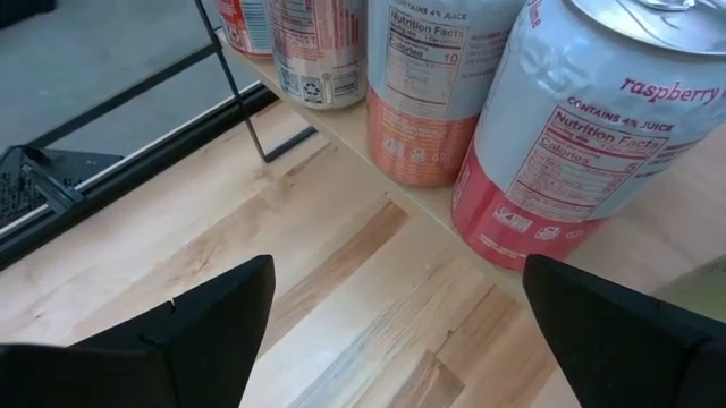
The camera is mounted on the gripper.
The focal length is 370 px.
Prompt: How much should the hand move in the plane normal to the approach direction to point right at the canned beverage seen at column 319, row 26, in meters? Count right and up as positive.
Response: [-0.034, 0.078]

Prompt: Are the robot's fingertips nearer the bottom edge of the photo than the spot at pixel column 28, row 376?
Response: no

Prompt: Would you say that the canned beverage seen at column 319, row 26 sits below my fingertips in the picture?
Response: no

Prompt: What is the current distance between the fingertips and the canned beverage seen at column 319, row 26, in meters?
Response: 0.134

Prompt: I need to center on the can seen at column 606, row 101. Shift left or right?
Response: right

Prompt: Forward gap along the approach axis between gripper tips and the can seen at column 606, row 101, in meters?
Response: 0.015

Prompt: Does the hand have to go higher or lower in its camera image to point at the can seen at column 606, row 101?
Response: up

